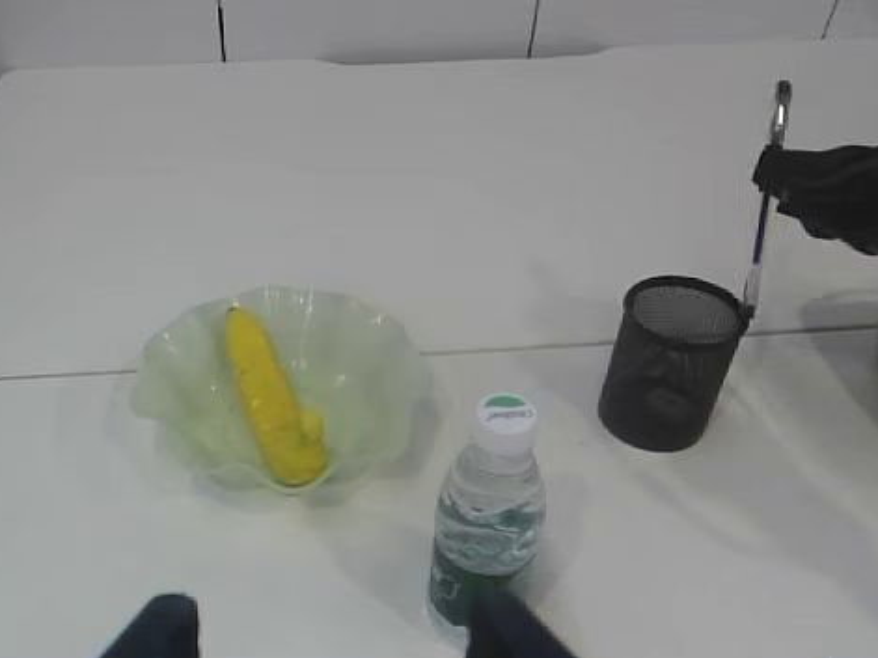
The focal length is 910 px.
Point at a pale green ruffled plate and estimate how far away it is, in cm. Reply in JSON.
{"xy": [349, 358], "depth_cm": 73.5}
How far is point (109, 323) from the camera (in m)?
0.806
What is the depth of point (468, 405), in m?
0.727
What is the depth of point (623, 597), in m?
0.596
